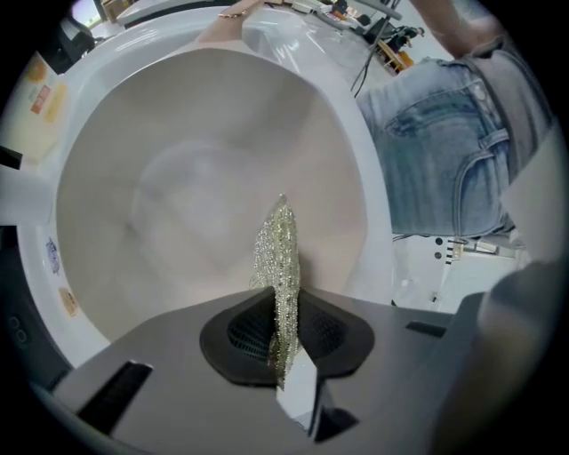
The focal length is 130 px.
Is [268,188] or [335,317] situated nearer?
[335,317]

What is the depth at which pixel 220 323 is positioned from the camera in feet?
0.176

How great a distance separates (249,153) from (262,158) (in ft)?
0.064

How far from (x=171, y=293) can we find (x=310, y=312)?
178 mm

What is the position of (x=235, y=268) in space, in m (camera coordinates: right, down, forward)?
(-0.061, 0.058, 0.163)

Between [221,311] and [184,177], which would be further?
[184,177]

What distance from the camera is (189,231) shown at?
0.485 feet

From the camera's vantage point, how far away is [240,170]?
16.6 centimetres

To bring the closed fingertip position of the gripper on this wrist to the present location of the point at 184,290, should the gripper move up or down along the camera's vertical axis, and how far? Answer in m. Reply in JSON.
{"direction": "down", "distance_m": 0.034}

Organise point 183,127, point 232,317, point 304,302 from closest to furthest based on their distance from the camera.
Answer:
point 232,317, point 304,302, point 183,127

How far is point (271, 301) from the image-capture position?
9.2cm

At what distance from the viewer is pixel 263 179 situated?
0.174 meters

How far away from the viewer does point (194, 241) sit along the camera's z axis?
0.150m

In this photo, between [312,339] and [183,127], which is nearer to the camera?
[312,339]

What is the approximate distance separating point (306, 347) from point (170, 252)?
18.4 centimetres

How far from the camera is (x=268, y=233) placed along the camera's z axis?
10.5 centimetres

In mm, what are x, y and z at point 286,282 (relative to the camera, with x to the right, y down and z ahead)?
(3, 44, 96)

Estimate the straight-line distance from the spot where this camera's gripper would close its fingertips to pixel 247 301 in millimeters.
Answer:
44

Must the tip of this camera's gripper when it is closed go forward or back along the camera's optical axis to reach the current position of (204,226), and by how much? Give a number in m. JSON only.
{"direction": "forward", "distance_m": 0.043}

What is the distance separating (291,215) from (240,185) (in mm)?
95

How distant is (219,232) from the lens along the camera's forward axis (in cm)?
15.7

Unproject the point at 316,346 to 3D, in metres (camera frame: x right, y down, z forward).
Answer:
(0.023, 0.085, 0.073)

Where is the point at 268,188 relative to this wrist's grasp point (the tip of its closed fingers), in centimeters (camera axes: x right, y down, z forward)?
(-2.6, -10.0, 6.5)

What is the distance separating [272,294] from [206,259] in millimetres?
107

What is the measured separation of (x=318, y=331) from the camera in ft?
0.239

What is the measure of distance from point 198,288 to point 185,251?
1.99 inches

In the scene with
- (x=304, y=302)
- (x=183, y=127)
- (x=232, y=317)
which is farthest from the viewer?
(x=183, y=127)
